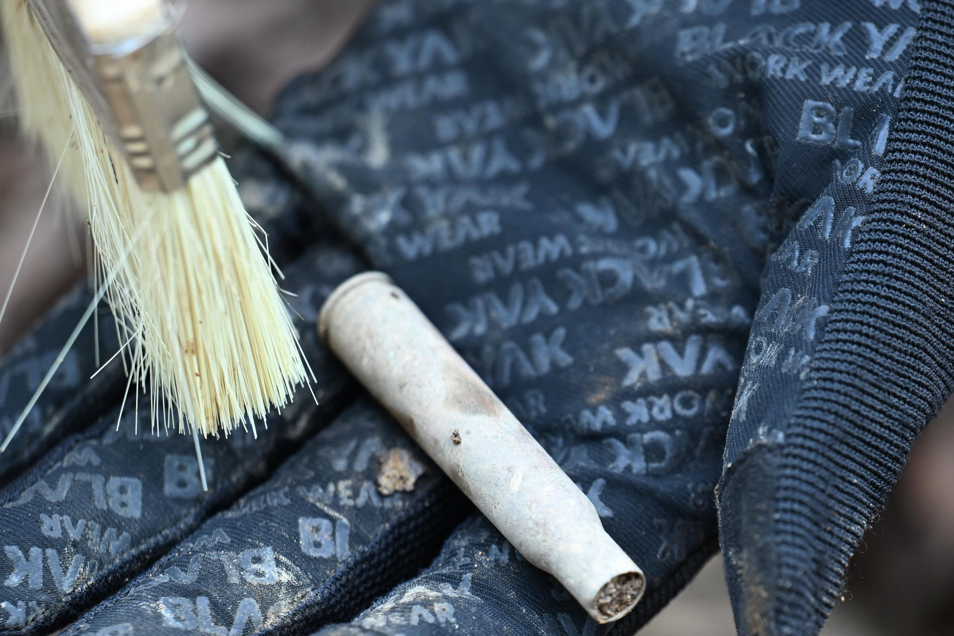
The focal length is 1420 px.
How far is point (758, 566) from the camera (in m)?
0.183
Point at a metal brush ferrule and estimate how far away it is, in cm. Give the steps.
Pixel: (157, 113)
Opposite edges: (136, 49), (181, 186)
Apparent span = √((181 - 136)² + (186 - 49)²) = 144 px
Real span ≈ 1.9 cm
Distance = focal length · real span / apparent span = 1420 · 1.9 / 144 = 18.7 cm
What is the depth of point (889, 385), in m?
0.194
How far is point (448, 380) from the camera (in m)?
0.215
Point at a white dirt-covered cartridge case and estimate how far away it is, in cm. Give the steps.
Pixel: (477, 441)
Opposite edges: (336, 289), (629, 607)
Apparent span = √((629 - 336)² + (607 - 289)²) = 432 px
Real span ≈ 6.4 cm
Distance = focal length · real span / apparent span = 1420 · 6.4 / 432 = 21.0 cm
